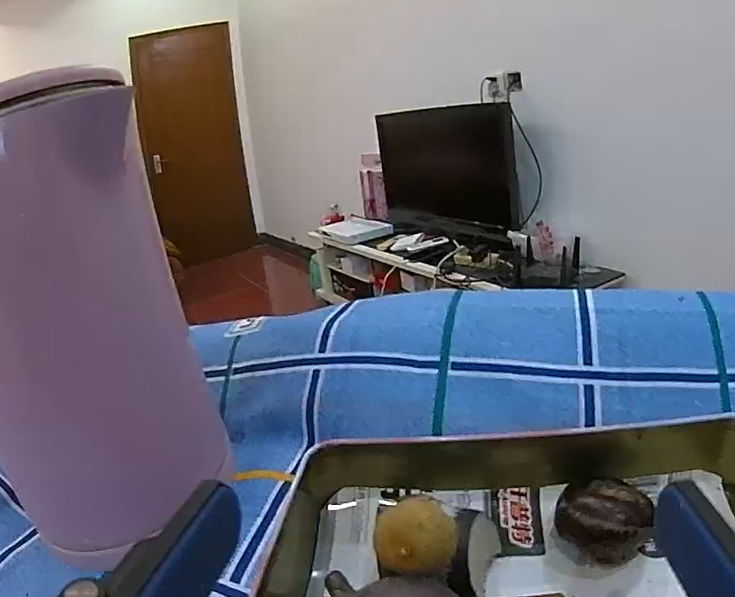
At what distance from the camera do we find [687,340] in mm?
238

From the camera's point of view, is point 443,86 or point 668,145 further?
point 443,86

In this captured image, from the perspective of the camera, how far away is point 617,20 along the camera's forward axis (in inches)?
46.47

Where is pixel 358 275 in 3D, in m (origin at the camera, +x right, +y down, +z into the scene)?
(-0.041, -0.102, 2.239)

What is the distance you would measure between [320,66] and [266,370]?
2.864 m

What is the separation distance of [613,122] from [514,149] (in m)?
0.349

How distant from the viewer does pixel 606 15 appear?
3.961 ft

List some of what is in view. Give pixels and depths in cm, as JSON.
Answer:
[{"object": "tall lilac kettle", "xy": [57, 305], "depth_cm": 18.3}, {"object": "metal tin tray", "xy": [526, 446], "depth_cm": 19.6}]

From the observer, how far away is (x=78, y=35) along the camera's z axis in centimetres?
326.6

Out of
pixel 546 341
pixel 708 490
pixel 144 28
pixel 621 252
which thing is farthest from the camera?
pixel 144 28

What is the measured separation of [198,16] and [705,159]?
13.637ft

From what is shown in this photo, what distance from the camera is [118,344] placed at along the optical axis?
207mm

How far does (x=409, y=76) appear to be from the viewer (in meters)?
2.111

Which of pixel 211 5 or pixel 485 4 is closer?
pixel 485 4

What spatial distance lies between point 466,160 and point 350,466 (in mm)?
1667

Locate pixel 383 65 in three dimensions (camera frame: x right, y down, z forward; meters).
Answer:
(0.042, -1.131, 2.256)

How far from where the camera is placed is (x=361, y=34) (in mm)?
2338

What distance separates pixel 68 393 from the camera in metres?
0.191
